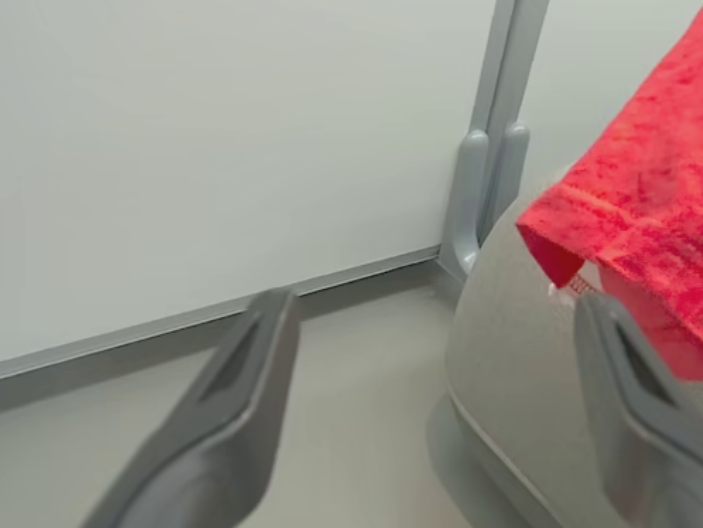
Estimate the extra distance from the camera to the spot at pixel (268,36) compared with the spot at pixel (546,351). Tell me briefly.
Close to 12.1 centimeters.

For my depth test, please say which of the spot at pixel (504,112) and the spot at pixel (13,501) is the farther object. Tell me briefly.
The spot at pixel (504,112) is further.

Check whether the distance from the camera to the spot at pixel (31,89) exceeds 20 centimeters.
yes

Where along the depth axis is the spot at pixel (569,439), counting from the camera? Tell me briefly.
Maybe 48.0 centimeters.

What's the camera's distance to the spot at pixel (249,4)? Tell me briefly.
58.4 centimeters, roughly.

